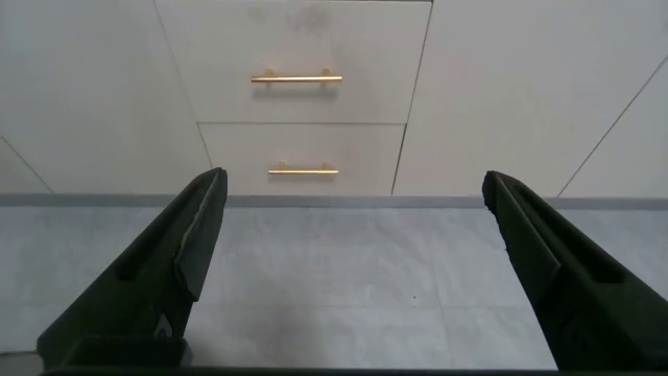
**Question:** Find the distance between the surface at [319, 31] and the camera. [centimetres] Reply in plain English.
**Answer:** The distance between the lens and the surface at [319, 31] is 53.0 cm.

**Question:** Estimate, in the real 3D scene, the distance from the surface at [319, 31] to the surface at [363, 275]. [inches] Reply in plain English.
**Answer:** The actual distance between the surface at [319, 31] and the surface at [363, 275] is close to 21.0 in.

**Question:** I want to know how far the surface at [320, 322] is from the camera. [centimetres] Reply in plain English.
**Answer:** Measured from the camera, the surface at [320, 322] is 72.3 cm away.

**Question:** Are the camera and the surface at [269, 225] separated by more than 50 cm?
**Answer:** yes

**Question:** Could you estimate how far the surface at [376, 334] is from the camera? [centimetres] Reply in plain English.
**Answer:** Seen from the camera, the surface at [376, 334] lies at a depth of 70.2 cm.

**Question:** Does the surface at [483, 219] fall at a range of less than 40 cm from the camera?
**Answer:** no

